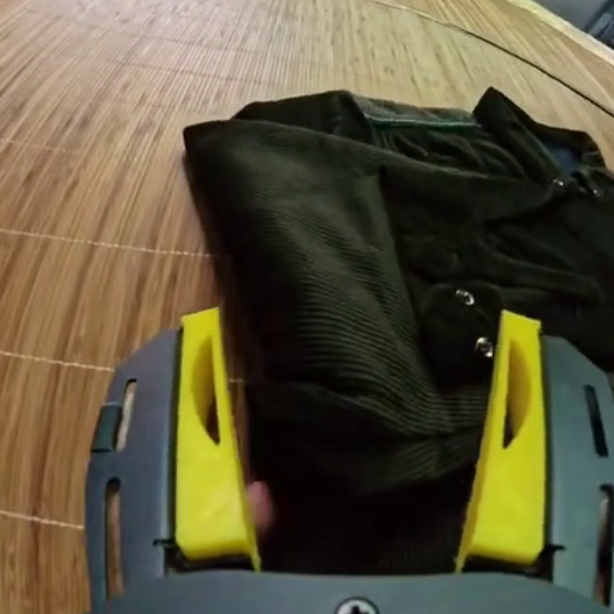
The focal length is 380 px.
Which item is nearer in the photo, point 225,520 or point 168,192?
point 225,520

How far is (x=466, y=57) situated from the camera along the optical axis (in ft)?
1.285

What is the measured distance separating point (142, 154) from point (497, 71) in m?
0.443

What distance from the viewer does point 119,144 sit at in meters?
0.200

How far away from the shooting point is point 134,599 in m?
0.047

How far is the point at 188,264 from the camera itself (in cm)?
17.6

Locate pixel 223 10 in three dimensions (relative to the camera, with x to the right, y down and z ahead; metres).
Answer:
(-0.091, -0.292, 0.314)

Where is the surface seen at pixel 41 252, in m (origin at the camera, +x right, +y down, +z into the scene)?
(-0.125, -0.026, 0.158)

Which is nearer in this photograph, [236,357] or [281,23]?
[236,357]

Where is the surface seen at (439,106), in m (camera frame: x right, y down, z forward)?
(0.113, -0.180, 0.303)

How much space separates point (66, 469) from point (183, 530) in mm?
89

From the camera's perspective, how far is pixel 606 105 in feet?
1.694

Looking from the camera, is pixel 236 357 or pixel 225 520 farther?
pixel 236 357

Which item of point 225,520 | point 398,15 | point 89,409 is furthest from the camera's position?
point 398,15

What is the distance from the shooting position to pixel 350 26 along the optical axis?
351mm

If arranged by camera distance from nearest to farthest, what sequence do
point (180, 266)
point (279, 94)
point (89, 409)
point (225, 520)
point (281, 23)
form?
1. point (225, 520)
2. point (89, 409)
3. point (180, 266)
4. point (279, 94)
5. point (281, 23)

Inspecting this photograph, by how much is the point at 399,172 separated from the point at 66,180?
0.189 meters

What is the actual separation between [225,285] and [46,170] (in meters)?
0.123

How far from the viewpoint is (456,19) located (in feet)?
1.557

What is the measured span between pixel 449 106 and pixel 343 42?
4.82 inches

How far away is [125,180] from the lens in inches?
7.48

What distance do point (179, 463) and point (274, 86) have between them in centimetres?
27.1

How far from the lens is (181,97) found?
0.234 meters
